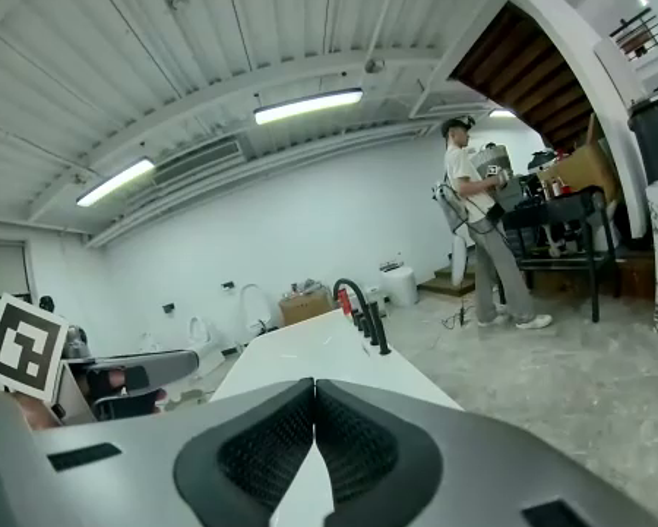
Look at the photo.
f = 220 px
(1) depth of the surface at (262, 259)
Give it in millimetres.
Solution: 4518 millimetres
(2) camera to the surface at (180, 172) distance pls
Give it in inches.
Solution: 134.9 inches
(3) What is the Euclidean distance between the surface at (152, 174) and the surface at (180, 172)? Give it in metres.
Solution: 0.539 metres
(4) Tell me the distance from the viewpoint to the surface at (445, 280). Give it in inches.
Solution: 173.9 inches
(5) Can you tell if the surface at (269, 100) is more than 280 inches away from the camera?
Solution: Nope
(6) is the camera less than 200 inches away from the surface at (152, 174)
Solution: Yep
